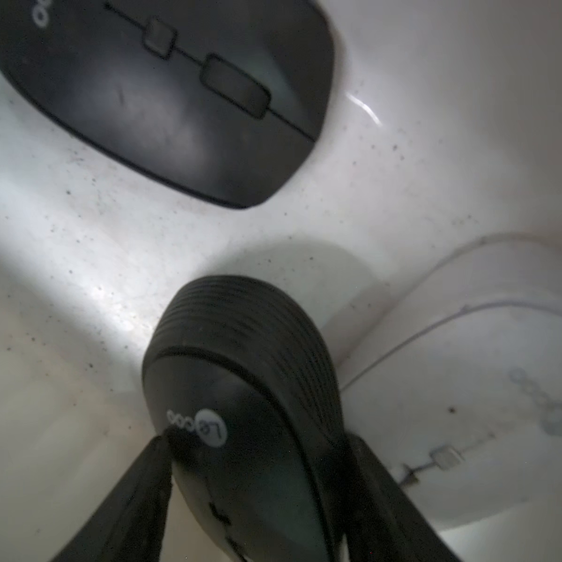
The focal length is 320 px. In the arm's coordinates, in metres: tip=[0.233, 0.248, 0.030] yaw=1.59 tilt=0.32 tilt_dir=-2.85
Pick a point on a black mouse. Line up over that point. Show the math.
Black mouse: pixel (192, 86)
Going straight down, the gripper lands at: (259, 458)
Gap right in the picture ≈ -0.016 m
Gap up in the picture ≈ 0.094 m
Picture right, in the arm's axes = (cos(yaw), sin(yaw)) = (cos(1.59), sin(1.59)) = (-0.019, 1.000)
Picture up, in the arm's axes = (-sin(yaw), cos(yaw)) = (-1.000, -0.019)
Move = gap right * picture right + gap up * picture up = -0.016 * (-0.019, 1.000) + 0.094 * (-1.000, -0.019) = (-0.094, -0.018) m
Goal = tip + move = (0.233, 0.248) + (-0.094, -0.018) = (0.139, 0.230) m
Distance to move = sqrt((-0.094)^2 + (-0.018)^2) = 0.096 m
Lined up before the move (within 0.02 m)? 0.096 >= 0.02, so no
